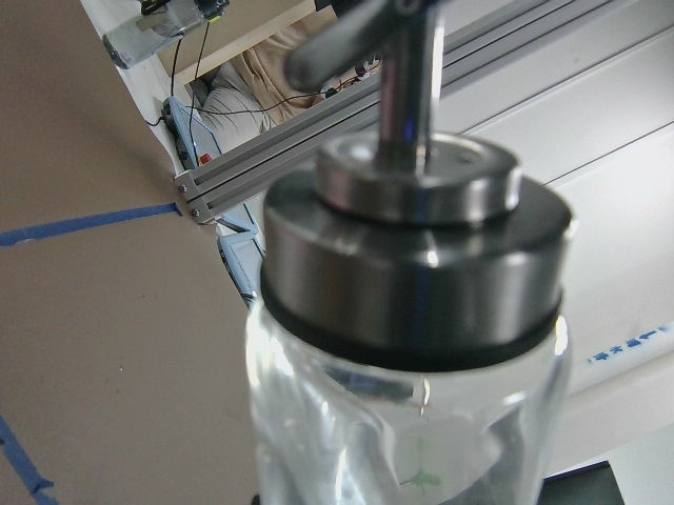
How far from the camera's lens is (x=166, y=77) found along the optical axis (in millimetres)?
1171

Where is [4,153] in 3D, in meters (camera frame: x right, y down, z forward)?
(-0.233, -0.068, 0.339)

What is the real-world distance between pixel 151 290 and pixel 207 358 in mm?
90

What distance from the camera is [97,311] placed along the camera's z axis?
352 millimetres

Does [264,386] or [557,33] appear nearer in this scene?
[264,386]

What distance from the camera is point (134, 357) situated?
14.53 inches

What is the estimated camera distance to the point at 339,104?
56.5 centimetres

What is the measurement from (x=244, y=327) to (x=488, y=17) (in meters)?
0.463

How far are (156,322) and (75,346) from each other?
105 millimetres

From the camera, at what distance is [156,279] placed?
0.454m

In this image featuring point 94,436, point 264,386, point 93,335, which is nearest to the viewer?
point 264,386

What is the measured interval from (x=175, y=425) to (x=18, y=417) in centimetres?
13.9

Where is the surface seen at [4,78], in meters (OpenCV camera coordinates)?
(-0.260, -0.135, 0.378)

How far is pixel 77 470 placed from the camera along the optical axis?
271 mm

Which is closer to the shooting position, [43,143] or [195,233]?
[43,143]

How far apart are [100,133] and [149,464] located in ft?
1.065

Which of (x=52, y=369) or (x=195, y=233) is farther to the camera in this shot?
(x=195, y=233)

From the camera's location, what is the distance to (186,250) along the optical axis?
54.6 cm

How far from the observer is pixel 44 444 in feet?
0.853

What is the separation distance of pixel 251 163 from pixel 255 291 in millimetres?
393

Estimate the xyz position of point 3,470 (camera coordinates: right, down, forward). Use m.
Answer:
(-0.160, 0.106, 0.232)

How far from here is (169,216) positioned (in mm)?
545

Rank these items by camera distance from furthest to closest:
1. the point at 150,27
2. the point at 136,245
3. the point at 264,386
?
the point at 150,27 > the point at 136,245 > the point at 264,386
